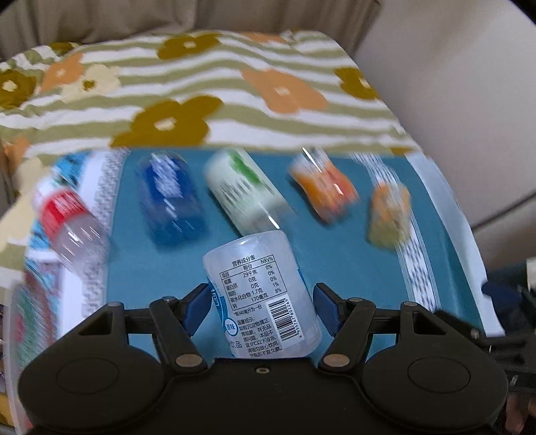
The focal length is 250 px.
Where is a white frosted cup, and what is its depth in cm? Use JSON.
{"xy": [261, 298], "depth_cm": 12.3}
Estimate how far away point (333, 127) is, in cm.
67.9
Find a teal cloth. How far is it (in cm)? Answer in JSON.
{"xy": [335, 256], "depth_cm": 30.7}
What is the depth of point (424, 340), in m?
0.062
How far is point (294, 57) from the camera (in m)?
0.860
